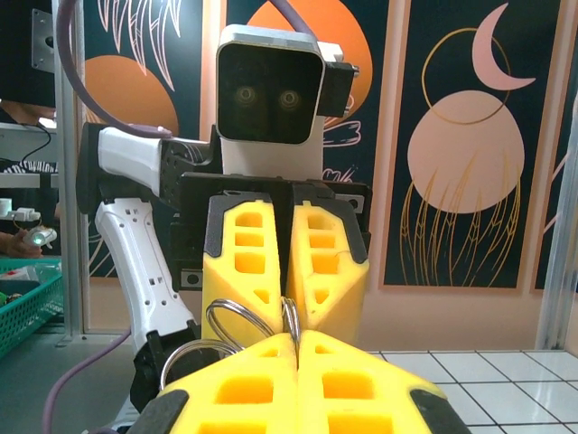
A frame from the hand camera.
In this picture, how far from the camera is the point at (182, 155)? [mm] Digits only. 303
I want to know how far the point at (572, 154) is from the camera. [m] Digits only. 0.744
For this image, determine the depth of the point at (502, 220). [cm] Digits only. 76.5
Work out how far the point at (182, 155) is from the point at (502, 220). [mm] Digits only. 722
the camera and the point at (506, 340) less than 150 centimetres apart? Yes
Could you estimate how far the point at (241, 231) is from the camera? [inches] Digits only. 5.2
